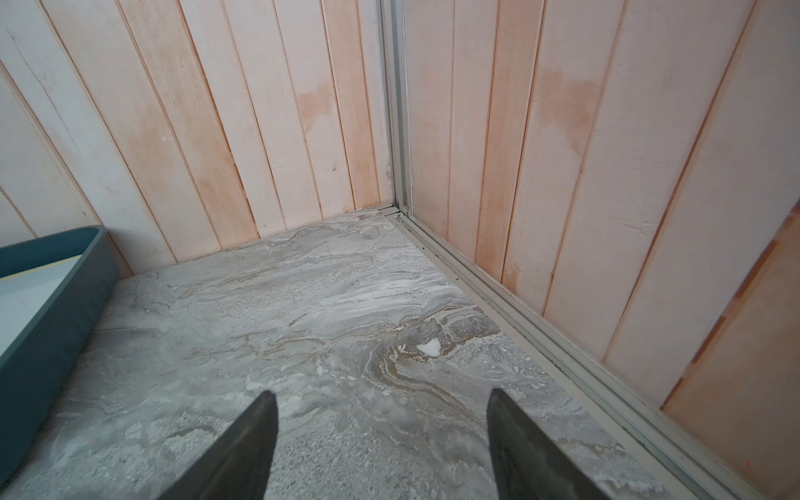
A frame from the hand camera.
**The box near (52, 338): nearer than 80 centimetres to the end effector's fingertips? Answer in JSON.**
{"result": true}

